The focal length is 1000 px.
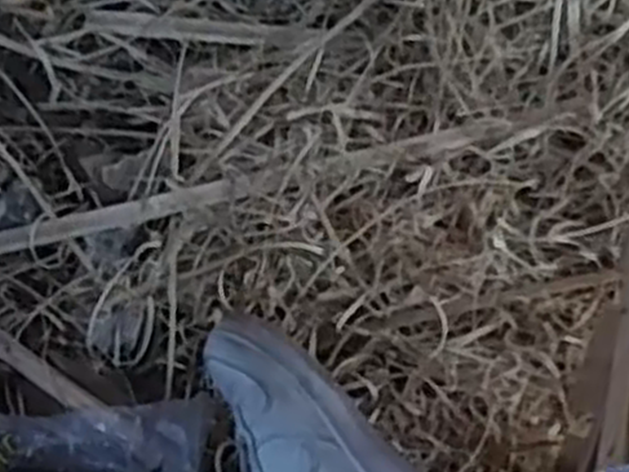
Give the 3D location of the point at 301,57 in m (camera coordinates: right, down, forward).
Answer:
(-0.014, -0.174, 1.010)

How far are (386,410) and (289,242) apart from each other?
17.7 cm

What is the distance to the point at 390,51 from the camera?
99.4 centimetres

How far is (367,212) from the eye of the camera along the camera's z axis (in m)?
0.89

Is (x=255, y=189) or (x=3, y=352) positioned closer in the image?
(x=3, y=352)

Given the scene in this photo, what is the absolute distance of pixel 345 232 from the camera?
34.95 inches

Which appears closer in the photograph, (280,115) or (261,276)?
(261,276)

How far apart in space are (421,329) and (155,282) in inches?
9.55

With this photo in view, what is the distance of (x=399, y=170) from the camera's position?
3.011 feet

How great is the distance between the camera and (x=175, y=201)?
92.7 cm

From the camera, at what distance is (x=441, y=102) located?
0.97 m

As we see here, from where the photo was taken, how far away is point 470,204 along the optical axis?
88.9 centimetres

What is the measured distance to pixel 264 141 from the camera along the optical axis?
974mm

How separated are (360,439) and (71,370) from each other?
305 millimetres

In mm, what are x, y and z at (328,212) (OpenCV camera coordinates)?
(12, -20, 899)

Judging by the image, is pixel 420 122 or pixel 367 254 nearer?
pixel 367 254

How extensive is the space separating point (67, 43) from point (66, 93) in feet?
0.24

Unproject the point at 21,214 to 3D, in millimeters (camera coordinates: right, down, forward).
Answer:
(-274, -21, 922)

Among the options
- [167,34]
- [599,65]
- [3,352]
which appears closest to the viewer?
[3,352]

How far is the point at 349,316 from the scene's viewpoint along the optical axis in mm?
856

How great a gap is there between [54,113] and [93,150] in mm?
95

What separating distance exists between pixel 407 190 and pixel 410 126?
9.2cm

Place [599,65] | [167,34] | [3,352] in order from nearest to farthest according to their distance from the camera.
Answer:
[3,352], [599,65], [167,34]
